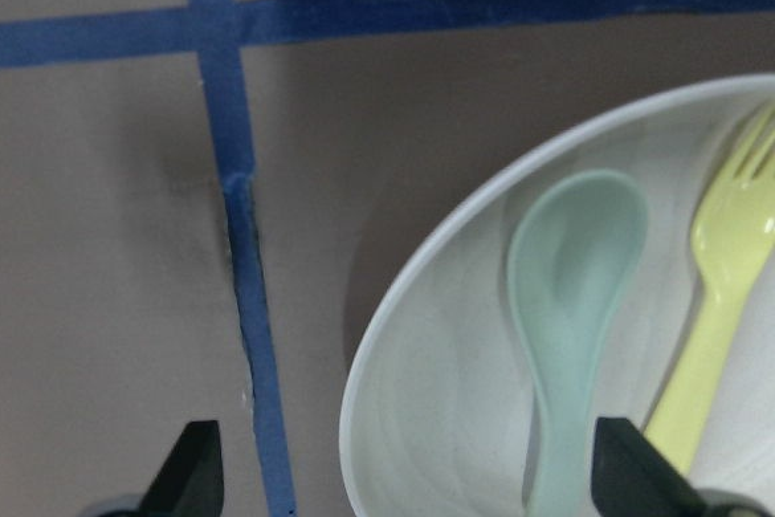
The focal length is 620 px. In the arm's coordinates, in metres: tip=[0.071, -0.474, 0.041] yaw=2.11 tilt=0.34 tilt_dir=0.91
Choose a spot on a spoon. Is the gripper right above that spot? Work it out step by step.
Spoon: pixel (579, 237)
Where the gripper would land: (384, 343)
Gap right in the image ≈ 0.056 m
Gap up in the image ≈ 0.034 m
Image right, in the arm's axes = (cos(yaw), sin(yaw)) = (cos(2.11), sin(2.11)) = (-0.513, 0.858)
Image up, in the arm's axes = (-sin(yaw), cos(yaw)) = (-0.858, -0.513)
Move = gap right × image right + gap up × image up = 0.056 × (-0.513, 0.858) + 0.034 × (-0.858, -0.513) = (-0.058, 0.031) m
New position = tip + move = (0.071, -0.474) + (-0.058, 0.031) = (0.013, -0.443) m
Length of the move = √((-0.058)² + 0.031²) = 0.066 m
Lined up (within 0.02 m)? 0.066 ≥ 0.02, so no
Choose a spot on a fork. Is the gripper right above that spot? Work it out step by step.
Fork: pixel (731, 233)
Where the gripper would land: (384, 343)
Gap right in the image ≈ 0.097 m
Gap up in the image ≈ 0.036 m
Image right, in the arm's axes = (cos(yaw), sin(yaw)) = (cos(2.11), sin(2.11)) = (-0.513, 0.858)
Image up, in the arm's axes = (-sin(yaw), cos(yaw)) = (-0.858, -0.513)
Move = gap right × image right + gap up × image up = 0.097 × (-0.513, 0.858) + 0.036 × (-0.858, -0.513) = (-0.081, 0.065) m
New position = tip + move = (0.071, -0.474) + (-0.081, 0.065) = (-0.010, -0.409) m
Length of the move = √((-0.081)² + 0.065²) = 0.104 m
Lined up (within 0.02 m)? 0.104 ≥ 0.02, so no
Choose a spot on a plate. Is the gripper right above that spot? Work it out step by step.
Plate: pixel (437, 402)
Where the gripper would land: (384, 343)
Gap right in the image ≈ 0.018 m
Gap up in the image ≈ -0.027 m
Image right, in the arm's axes = (cos(yaw), sin(yaw)) = (cos(2.11), sin(2.11)) = (-0.513, 0.858)
Image up, in the arm's axes = (-sin(yaw), cos(yaw)) = (-0.858, -0.513)
Move = gap right × image right + gap up × image up = 0.018 × (-0.513, 0.858) + (-0.027) × (-0.858, -0.513) = (0.014, 0.029) m
New position = tip + move = (0.071, -0.474) + (0.014, 0.029) = (0.085, -0.445) m
Length of the move = √(0.014² + 0.029²) = 0.032 m
Lined up (within 0.02 m)? 0.032 ≥ 0.02, so no
